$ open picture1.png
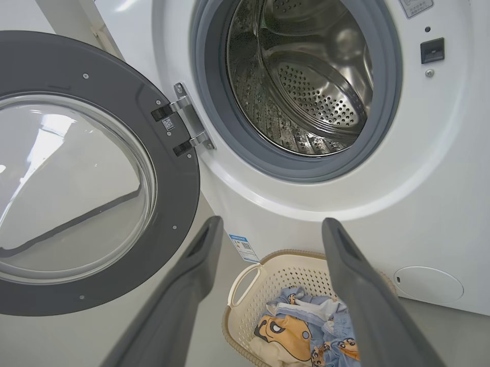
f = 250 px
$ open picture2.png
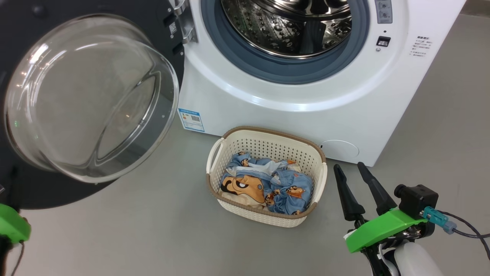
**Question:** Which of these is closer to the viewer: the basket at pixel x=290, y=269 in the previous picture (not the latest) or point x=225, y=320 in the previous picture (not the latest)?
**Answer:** point x=225, y=320 in the previous picture (not the latest)

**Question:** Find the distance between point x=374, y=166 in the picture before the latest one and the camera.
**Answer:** about 14.1 in

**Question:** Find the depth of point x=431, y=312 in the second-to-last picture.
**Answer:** about 17.3 in

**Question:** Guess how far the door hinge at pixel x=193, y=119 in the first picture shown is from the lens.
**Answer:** about 19.5 in

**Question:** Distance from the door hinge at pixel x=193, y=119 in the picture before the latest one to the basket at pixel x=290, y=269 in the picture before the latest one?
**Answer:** about 15.1 in

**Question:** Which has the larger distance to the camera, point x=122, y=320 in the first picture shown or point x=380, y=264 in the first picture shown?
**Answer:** point x=122, y=320 in the first picture shown

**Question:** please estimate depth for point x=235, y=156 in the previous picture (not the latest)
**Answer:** about 20.2 in

